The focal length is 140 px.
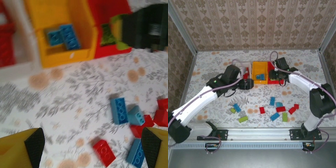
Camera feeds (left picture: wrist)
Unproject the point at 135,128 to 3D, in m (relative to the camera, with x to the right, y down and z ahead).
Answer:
(0.130, 0.111, 0.335)

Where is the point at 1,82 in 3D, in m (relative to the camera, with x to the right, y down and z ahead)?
(-0.144, -0.003, 0.243)

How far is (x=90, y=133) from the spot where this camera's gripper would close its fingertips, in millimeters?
235

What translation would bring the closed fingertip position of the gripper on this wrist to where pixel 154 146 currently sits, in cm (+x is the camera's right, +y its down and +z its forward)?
(3.3, 0.1, -1.9)

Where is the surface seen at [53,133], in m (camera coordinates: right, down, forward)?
(-0.064, 0.103, 0.285)

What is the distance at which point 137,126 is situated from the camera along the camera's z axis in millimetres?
338

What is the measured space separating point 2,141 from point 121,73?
1.139 ft

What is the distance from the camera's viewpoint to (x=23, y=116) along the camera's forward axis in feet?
0.891

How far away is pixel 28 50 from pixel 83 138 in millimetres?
216

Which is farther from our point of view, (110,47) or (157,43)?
(110,47)

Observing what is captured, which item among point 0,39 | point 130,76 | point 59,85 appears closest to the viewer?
point 0,39

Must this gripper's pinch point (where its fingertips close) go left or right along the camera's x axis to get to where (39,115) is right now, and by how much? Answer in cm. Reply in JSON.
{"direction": "left", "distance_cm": 9.6}

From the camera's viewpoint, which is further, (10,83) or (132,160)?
(132,160)

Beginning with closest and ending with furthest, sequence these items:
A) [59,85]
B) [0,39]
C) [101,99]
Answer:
[0,39] → [59,85] → [101,99]

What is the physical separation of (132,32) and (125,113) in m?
0.201

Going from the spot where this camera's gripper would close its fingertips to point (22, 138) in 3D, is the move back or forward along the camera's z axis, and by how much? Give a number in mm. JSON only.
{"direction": "back", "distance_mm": 18}

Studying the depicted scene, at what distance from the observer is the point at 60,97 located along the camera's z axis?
1.002ft

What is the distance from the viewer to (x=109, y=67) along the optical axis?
370mm

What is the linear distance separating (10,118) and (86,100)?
0.530 feet

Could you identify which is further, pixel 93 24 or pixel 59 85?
pixel 59 85

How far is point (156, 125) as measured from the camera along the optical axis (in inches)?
15.37

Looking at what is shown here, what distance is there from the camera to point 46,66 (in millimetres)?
276

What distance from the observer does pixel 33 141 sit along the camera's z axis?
0.080 metres

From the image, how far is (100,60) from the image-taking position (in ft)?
1.193

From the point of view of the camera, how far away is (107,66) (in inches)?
14.52

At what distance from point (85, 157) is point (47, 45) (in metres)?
0.264

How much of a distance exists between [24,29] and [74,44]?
115 mm
